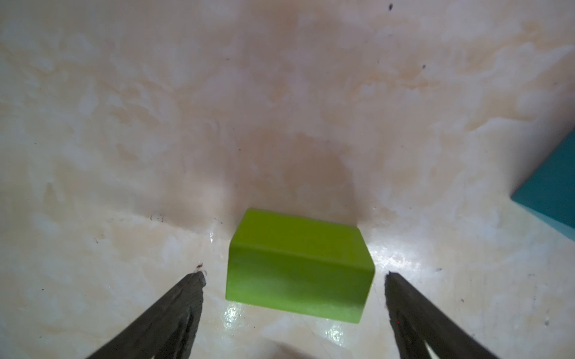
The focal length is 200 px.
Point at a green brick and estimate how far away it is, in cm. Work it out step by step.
Pixel: (300, 263)
Opposite edges: (229, 252), (372, 278)
Span in pixels = sqrt((372 - 229)^2 + (278 - 252)^2) = 145 px
Real span: about 5.9 cm
Depth = focal length * real span / span in pixels = 200 * 5.9 / 145 = 8.1 cm
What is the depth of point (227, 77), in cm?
8.8
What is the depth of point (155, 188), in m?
0.105
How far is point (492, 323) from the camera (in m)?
0.120
